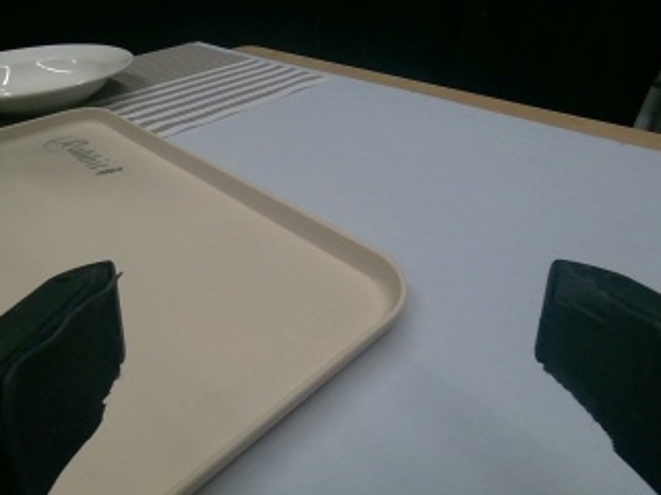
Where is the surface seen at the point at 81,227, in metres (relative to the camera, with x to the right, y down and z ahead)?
(-0.157, -0.012, 0.269)

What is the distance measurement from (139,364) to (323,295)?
92mm

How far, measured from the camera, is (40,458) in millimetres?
59

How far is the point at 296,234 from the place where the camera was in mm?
267

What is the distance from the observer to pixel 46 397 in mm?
60

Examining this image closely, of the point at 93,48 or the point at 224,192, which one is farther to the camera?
the point at 93,48

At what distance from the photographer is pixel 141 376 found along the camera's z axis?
18.3cm

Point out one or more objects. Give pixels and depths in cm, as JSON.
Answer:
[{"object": "plate", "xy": [21, 73], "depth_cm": 49.5}]

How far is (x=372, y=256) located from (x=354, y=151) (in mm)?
162

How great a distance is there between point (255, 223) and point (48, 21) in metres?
0.64

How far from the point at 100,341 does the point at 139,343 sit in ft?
0.45

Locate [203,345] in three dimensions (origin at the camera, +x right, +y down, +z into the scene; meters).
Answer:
(-0.058, 0.044, 0.199)

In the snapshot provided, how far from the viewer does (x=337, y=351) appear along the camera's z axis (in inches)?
7.85

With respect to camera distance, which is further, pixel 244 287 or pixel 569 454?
pixel 244 287

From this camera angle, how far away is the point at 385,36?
1.63m

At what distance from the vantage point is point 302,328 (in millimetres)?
209

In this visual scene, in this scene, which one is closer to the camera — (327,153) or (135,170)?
(135,170)

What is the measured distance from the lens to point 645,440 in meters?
0.07
